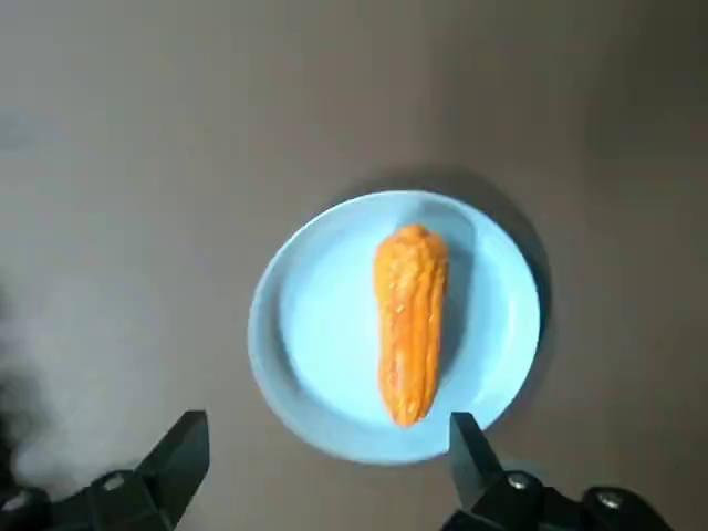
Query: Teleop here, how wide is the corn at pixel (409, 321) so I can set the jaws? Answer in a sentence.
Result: The corn at pixel (409, 321) has a width of 3.6 cm.
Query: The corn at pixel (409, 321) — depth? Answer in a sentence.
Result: The distance between the lens and the corn at pixel (409, 321) is 24.6 cm.
